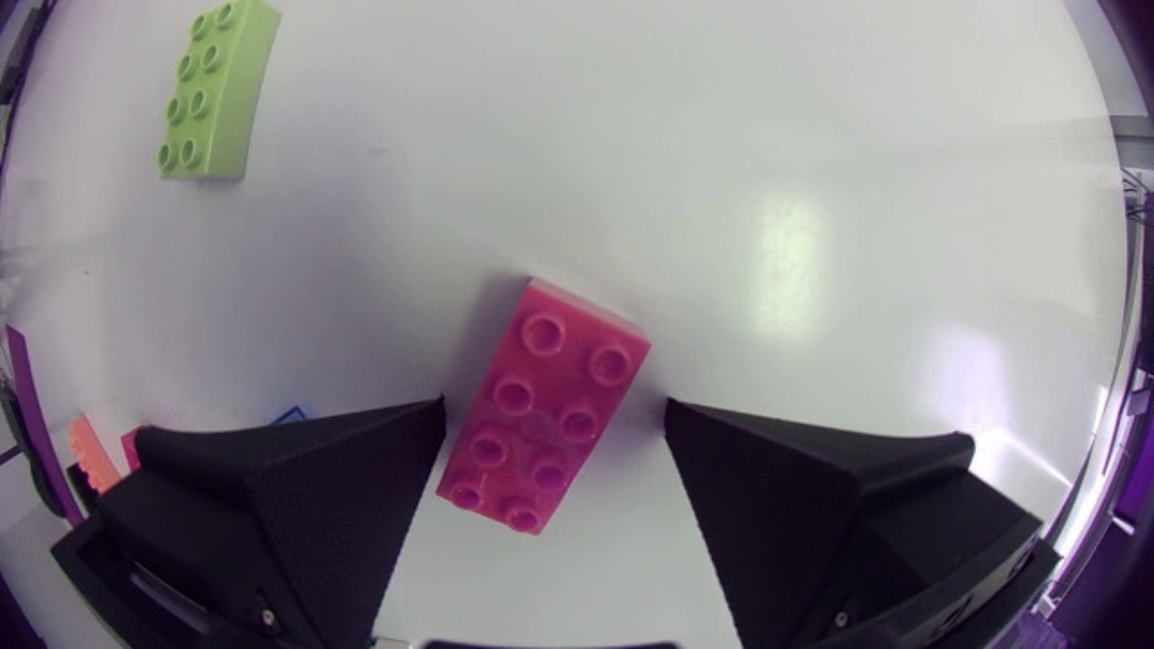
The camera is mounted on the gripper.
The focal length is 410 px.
- Could a parallel gripper set to 2 centimeters close around the long red brick @ (540, 406)? (yes/no)
= no
